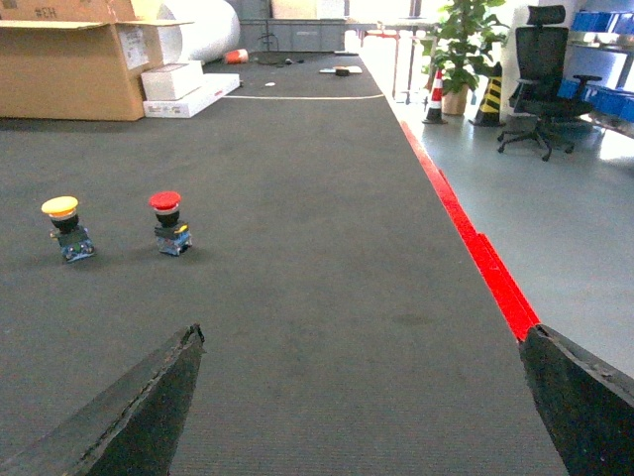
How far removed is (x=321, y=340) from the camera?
0.400 meters

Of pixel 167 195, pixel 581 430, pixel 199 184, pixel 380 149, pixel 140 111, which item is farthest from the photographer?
pixel 140 111

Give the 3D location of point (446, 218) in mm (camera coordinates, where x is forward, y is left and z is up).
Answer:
(644, -197, 45)

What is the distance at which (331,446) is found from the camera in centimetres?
30.7

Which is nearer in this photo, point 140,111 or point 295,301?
point 295,301

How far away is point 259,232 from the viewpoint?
0.594 meters

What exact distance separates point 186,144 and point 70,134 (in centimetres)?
33.4

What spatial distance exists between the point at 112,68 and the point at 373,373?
109.9 cm

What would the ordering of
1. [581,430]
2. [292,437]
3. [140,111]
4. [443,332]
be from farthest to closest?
1. [140,111]
2. [443,332]
3. [292,437]
4. [581,430]

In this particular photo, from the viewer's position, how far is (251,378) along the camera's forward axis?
14.17 inches

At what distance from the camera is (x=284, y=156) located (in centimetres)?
89.8

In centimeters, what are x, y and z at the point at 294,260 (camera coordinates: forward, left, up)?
(52.9, 3.9, -1.8)

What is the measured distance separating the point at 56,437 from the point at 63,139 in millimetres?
1153

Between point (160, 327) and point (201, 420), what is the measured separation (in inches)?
5.03

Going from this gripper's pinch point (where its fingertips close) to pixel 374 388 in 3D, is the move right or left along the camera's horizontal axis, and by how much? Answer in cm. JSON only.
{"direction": "right", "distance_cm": 3.6}

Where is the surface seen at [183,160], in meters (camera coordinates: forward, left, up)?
(0.873, 0.309, 0.190)

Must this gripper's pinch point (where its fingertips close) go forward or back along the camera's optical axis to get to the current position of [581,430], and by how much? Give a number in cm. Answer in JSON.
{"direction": "back", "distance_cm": 2.0}

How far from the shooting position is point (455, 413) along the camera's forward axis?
1.091ft

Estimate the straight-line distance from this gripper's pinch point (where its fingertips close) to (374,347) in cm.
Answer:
30.5

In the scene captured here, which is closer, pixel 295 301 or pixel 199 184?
pixel 295 301

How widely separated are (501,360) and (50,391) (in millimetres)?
411

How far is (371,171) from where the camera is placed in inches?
32.46

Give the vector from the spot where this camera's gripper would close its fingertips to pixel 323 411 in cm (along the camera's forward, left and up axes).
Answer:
(23.1, 1.0, -11.5)

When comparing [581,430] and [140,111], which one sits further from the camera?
[140,111]

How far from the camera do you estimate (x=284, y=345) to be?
1.293 ft

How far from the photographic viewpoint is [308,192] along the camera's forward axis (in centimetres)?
72.5
